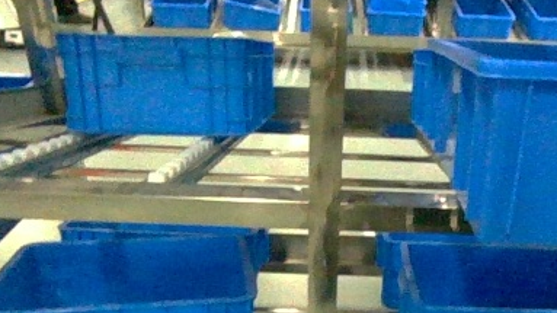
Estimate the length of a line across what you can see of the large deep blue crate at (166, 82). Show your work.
True span ~ 15.3 cm
Opposite edges: (165, 132), (167, 36)
Span in pixels = sqrt((167 - 165)**2 + (132 - 36)**2) = 96 px
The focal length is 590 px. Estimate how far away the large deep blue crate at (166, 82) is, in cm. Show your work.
Depth = focal length * true span / span in pixels = 590 * 15.3 / 96 = 94.0 cm
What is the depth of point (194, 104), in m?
0.969
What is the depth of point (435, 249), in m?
1.224
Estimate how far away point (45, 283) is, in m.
1.131
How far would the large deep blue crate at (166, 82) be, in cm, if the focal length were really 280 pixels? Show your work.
Depth = focal length * true span / span in pixels = 280 * 15.3 / 96 = 44.6 cm
